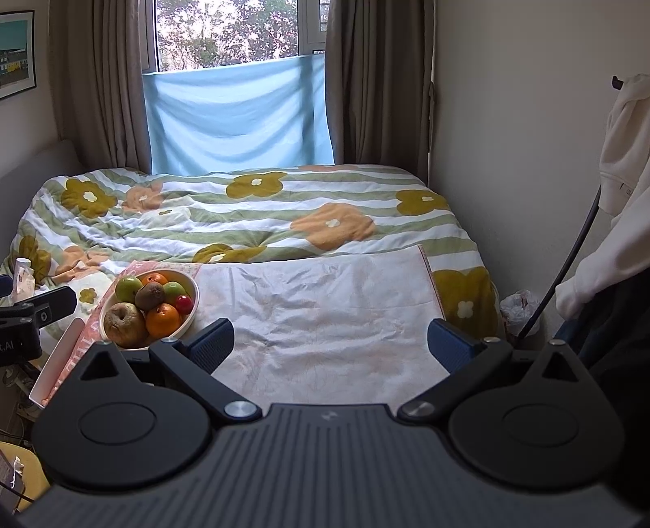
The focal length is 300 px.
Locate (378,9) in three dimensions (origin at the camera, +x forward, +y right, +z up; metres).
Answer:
(1.132, 0.248, 1.185)

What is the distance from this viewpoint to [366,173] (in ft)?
4.626

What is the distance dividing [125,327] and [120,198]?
3.928 feet

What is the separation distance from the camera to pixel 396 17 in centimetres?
115.5

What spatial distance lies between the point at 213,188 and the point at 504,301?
1.245 metres

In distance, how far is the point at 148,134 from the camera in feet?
4.895

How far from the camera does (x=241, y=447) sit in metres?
0.043

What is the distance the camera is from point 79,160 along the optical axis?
4.398 feet

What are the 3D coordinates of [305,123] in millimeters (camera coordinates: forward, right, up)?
(1641, -129, 728)

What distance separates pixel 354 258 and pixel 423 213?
578mm

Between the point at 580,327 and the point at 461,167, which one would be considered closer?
the point at 580,327

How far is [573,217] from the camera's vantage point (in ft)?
2.006

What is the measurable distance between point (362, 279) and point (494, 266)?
76.1 centimetres

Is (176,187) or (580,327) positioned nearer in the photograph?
(580,327)

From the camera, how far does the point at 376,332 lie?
44.4 cm

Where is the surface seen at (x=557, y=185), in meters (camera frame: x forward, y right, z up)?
(0.663, 0.652, 0.182)

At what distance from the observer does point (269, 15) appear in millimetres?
1280

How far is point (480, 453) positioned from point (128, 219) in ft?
4.698

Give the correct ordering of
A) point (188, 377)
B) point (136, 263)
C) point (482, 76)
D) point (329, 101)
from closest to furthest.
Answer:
point (188, 377) → point (136, 263) → point (482, 76) → point (329, 101)

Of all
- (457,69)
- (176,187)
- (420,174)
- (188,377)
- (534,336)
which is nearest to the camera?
(188,377)

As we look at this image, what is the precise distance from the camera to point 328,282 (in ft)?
1.774

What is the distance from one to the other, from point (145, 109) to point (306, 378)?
5.721ft

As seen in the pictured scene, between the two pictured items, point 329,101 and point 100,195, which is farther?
point 329,101
